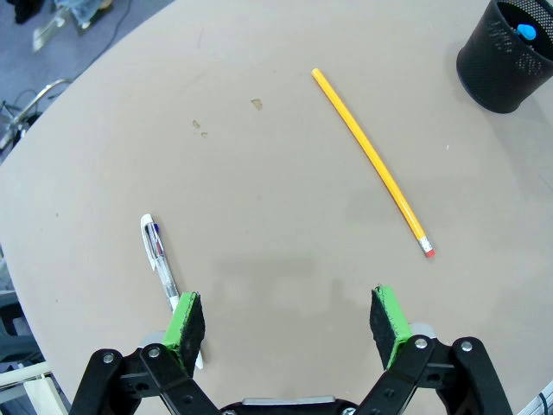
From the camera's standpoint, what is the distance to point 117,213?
274 millimetres

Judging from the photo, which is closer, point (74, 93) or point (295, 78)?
point (295, 78)

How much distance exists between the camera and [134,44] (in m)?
0.30

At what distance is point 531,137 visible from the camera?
224 mm

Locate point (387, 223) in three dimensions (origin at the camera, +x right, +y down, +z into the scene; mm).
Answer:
(88, 9, 238)

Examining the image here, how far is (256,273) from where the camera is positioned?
24.9 centimetres

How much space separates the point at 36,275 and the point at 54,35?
211.7cm

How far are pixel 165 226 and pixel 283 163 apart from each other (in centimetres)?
11.7

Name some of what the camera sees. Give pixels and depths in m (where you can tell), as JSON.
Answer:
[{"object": "blue-tipped pen", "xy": [526, 33]}, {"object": "holder", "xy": [509, 54], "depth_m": 0.162}, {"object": "pencil", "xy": [375, 161], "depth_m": 0.241}]

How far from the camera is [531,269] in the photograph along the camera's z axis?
0.21m

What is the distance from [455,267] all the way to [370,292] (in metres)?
0.08

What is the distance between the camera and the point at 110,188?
0.28 metres

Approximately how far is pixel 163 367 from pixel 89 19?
214.4 cm

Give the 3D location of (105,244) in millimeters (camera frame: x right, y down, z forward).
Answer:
(-166, 31, 273)

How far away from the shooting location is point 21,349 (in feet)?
2.28

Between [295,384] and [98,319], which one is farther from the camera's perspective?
[98,319]

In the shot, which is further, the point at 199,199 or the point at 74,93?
the point at 74,93

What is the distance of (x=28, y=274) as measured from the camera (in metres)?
0.29
